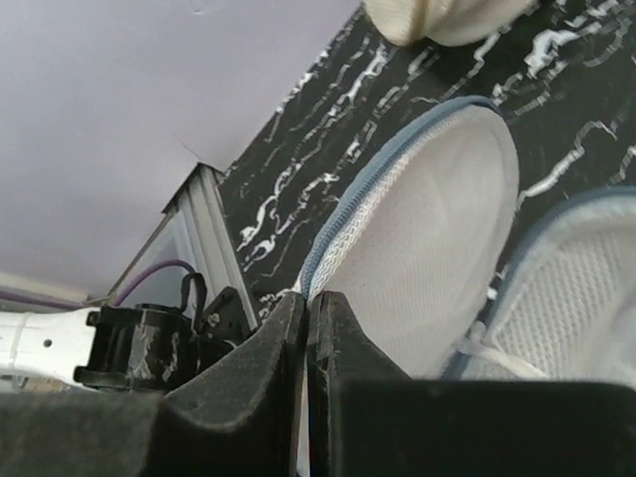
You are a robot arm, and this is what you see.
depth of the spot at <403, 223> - 16.6 cm
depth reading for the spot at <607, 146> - 34.7 cm
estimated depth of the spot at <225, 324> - 58.0 cm
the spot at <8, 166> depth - 66.5 cm
